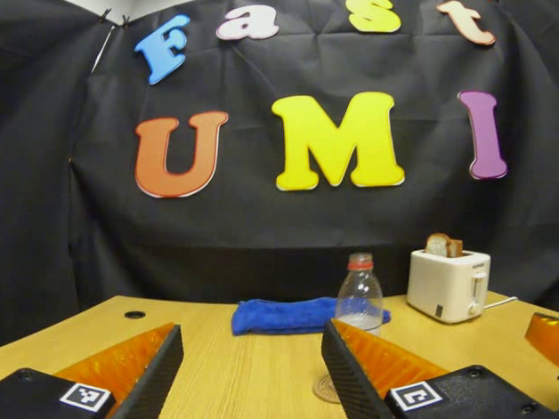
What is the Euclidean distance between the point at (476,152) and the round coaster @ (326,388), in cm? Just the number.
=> 76.4
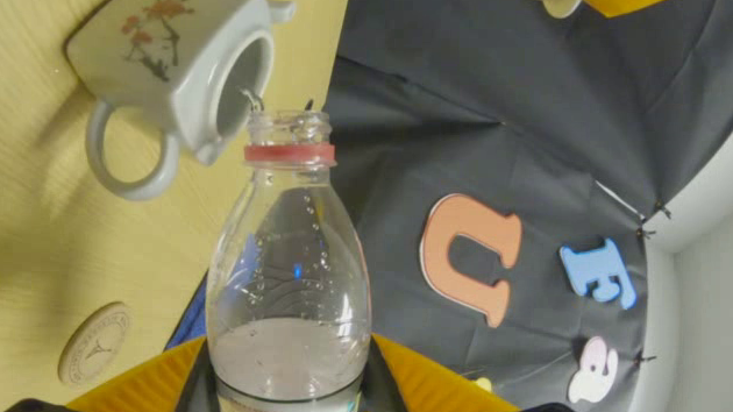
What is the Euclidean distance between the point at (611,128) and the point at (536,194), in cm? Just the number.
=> 37.7
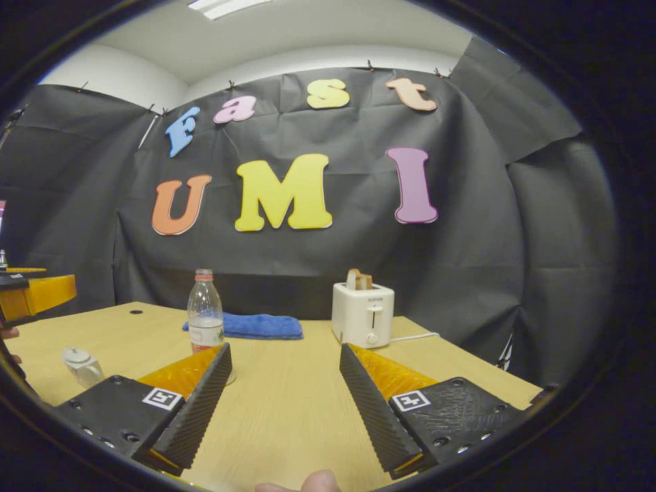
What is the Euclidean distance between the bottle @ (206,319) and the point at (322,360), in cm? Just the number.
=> 26.7
